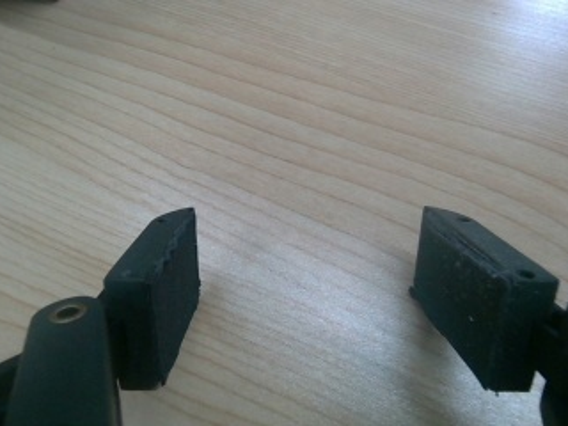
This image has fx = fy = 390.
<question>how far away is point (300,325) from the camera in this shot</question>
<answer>Maybe 4.1 in.</answer>
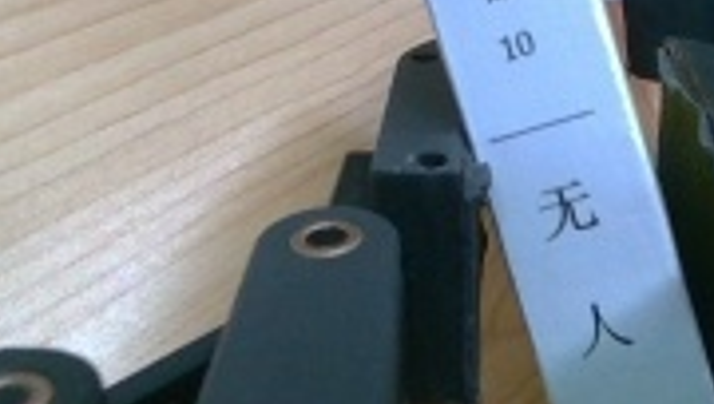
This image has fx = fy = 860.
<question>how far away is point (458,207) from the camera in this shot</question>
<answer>Maybe 3.2 in.</answer>
